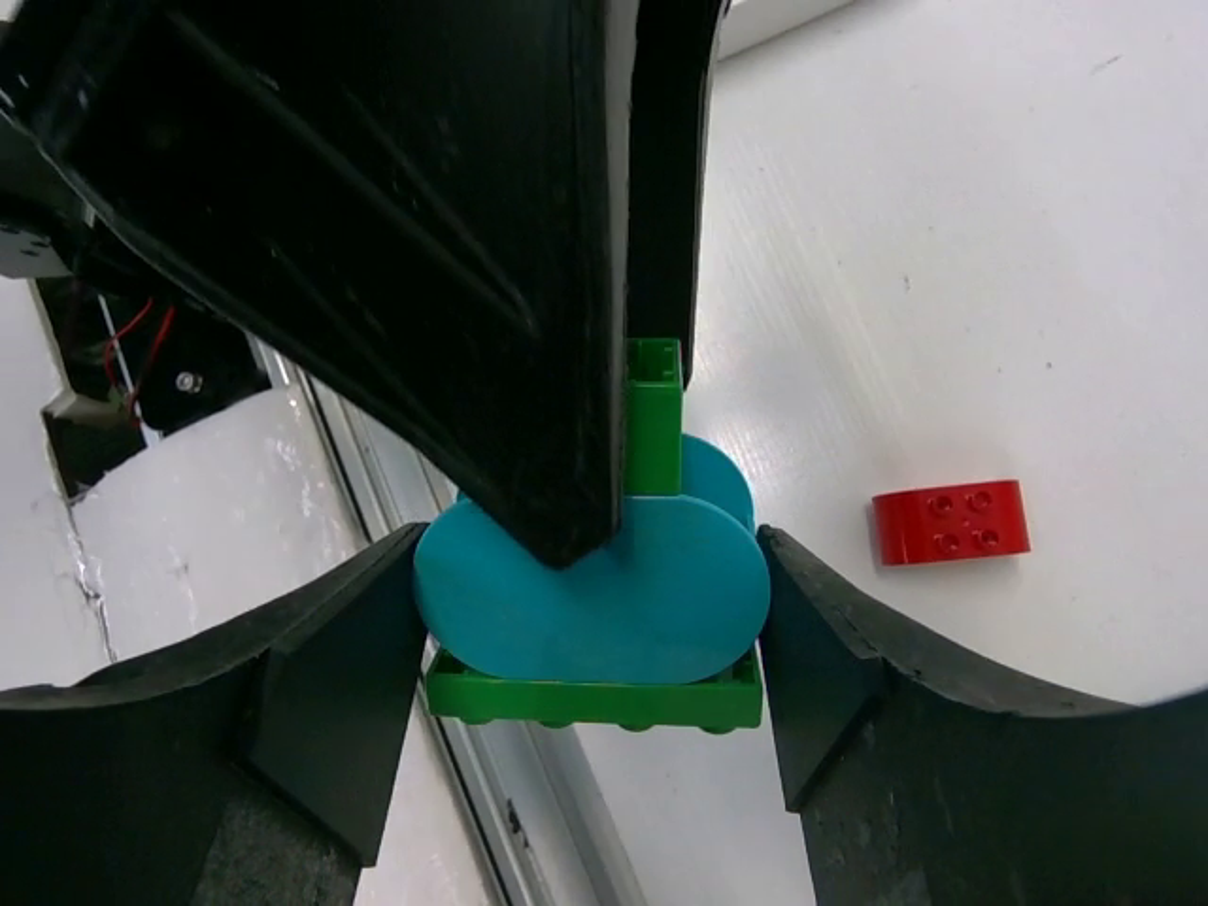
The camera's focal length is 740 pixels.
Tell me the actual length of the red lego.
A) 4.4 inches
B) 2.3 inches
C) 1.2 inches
B)

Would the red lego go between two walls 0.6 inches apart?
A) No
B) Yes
A)

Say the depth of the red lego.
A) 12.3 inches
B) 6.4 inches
A)

